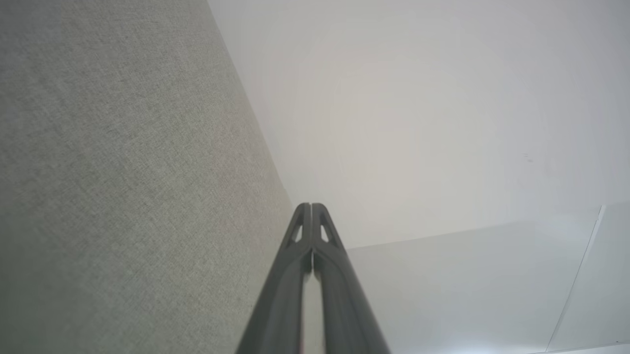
**Question:** Compared with the point at (106,86), is the point at (66,102) closer to the camera? Return a boolean.
**Answer:** True

**Question:** What's the camera depth reading for the point at (186,76)? In inches, please.
**Answer:** 10.2 inches

**Question:** i need the depth for the point at (98,154)
In inches, please.
**Answer:** 5.9 inches

**Question:** depth of the point at (98,339)
In inches, please.
**Answer:** 5.1 inches

**Question:** The point at (206,125) vs the point at (122,166), which is nearer the lens?
**Answer:** The point at (122,166)

**Question:** How long would a straight line from the point at (106,86) to the point at (122,166) be? In inches, please.
**Answer:** 2.3 inches

**Question:** Not the pixel distance, the real one: how far is the point at (206,125) from the point at (98,154)? In inches, please.
**Answer:** 5.0 inches

